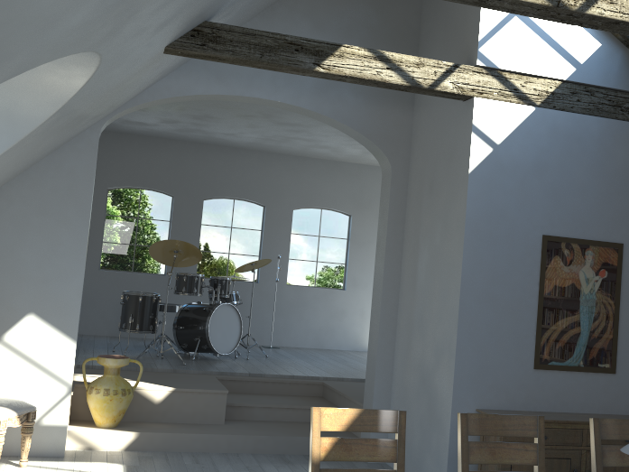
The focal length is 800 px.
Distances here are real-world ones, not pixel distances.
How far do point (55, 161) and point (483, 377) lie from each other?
12.5ft

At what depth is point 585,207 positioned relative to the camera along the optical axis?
6347 millimetres

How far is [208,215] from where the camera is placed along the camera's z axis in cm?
1212

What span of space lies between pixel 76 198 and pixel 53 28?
3.26 m

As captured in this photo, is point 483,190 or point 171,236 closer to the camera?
point 483,190

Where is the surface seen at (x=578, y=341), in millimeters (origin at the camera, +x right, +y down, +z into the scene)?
(2084, 835, 6291)

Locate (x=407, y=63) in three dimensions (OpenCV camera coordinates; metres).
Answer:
(0.70, -1.30, 6.00)

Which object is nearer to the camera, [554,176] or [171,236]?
[554,176]

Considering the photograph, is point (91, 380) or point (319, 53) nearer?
point (319, 53)

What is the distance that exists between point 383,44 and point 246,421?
3816 millimetres

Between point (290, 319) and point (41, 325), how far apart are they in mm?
6107

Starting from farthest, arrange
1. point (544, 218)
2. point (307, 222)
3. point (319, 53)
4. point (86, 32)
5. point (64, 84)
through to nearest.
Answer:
point (307, 222)
point (544, 218)
point (319, 53)
point (64, 84)
point (86, 32)

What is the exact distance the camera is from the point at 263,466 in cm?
672

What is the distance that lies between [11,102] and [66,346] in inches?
89.2

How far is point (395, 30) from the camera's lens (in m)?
7.33

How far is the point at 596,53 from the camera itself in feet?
21.0

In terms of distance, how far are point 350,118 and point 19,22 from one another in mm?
4344

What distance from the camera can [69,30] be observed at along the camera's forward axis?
365 centimetres

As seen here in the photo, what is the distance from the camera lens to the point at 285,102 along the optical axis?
7046 millimetres

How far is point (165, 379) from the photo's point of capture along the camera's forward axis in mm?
7955

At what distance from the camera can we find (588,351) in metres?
6.31

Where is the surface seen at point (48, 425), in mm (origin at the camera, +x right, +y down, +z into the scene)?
(-2121, 1510, 6476)

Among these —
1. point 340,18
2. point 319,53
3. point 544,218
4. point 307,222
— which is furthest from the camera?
point 307,222
